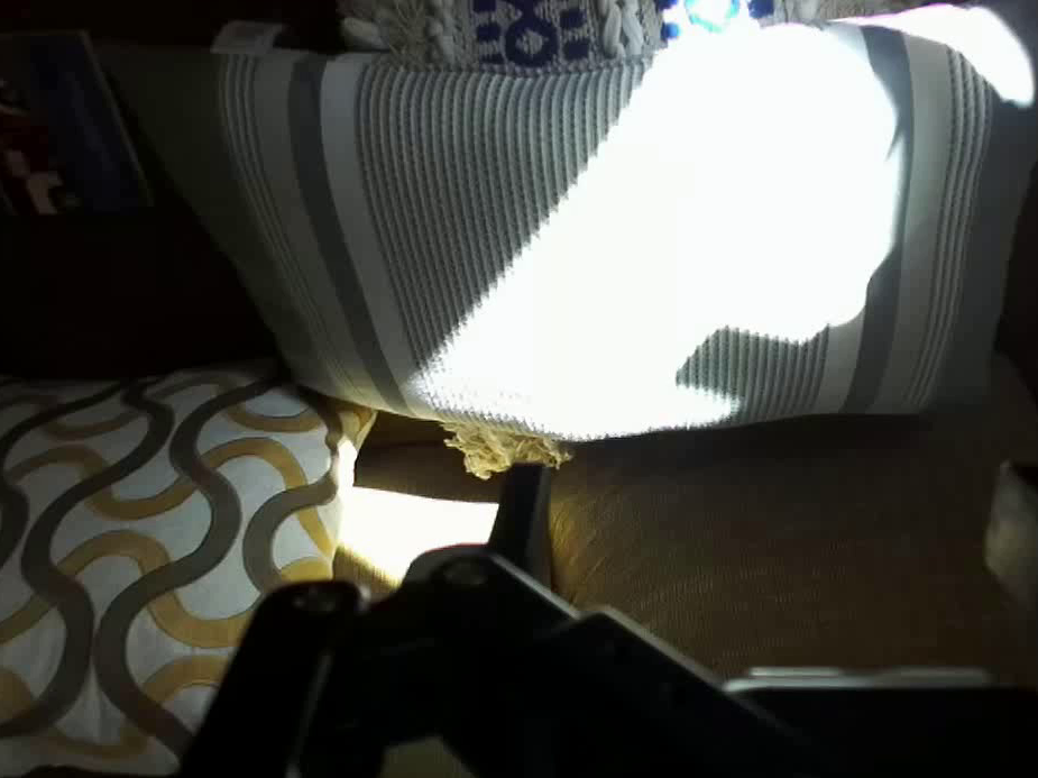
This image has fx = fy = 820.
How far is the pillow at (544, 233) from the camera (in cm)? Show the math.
Real size ≈ 57.1 cm
Opposite edges: (225, 250), (1018, 208)
Apparent size = √((1018 - 225)² + (250 - 208)²) = 794 px
Distance = focal length · real size / apparent size = 820 · 57.1 / 794 = 59.0 cm
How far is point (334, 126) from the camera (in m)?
0.529
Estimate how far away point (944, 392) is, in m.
0.672
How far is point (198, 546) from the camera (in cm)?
63.7
